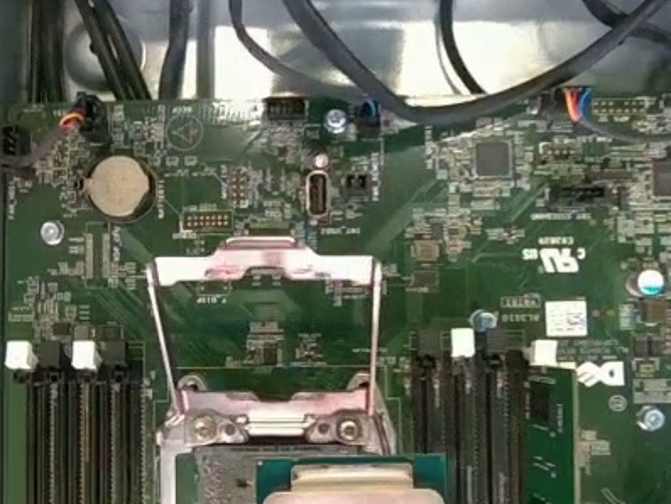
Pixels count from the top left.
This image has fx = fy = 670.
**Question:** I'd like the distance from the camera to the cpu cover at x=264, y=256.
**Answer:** 21.8cm

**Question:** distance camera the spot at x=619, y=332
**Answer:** 21.9cm

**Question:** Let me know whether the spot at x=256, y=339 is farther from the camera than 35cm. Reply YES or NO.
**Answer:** NO

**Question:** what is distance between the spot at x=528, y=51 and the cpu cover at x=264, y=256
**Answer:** 11.9cm

